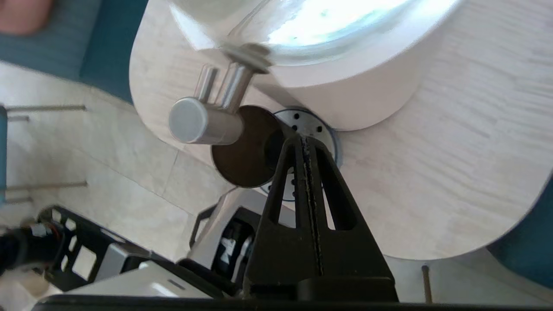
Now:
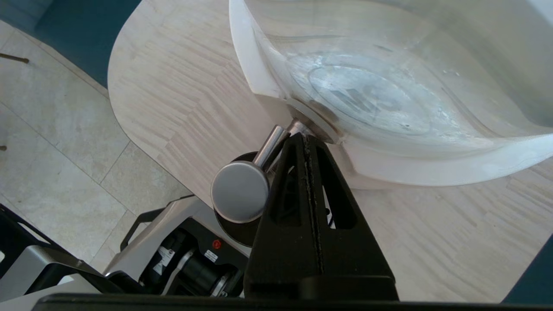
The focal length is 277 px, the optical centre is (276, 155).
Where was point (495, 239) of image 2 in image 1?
[512, 144]
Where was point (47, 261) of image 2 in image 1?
[125, 253]
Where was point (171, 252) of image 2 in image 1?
[232, 241]
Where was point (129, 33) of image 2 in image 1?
[139, 51]
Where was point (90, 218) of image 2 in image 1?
[162, 228]
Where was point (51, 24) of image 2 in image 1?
[89, 68]
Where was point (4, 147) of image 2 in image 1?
[85, 183]
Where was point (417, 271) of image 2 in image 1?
[435, 194]
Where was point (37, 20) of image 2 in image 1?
[79, 67]
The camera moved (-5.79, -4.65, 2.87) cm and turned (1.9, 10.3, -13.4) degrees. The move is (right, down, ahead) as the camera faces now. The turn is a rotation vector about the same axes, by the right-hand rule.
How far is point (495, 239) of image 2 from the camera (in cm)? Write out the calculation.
In image 1: (512, 144)
Lens distortion: small
Corrected for the turn = (512, 144) rotated by (-1.9, -10.3, 13.4) degrees = (433, 197)
Parallax in x = 433 - 495 = -62 px
Pixels from centre = 433 - 276 = 157 px
Depth = (focal length * move right - pixels from centre * move ahead) / parallax = (277 * (-5.79) - 157 * 2.87) / (-62) = (-1603.83 - 450.59) / (-62) = -2054.42 / (-62) = 33.1 cm
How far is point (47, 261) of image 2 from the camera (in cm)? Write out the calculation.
In image 1: (125, 253)
Lens distortion: small
Corrected for the turn = (125, 253) rotated by (-1.9, -10.3, 13.4) degrees = (27, 228)
Parallax in y = 228 - 261 = -33 px
Pixels from centre = 228 - 155 = 73 px
Depth = (focal length * move down - pixels from centre * move ahead) / parallax = (277 * (-4.65) - 73 * 2.87) / (-33) = (-1288.05 - 209.51) / (-33) = -1497.56 / (-33) = 45.4 cm
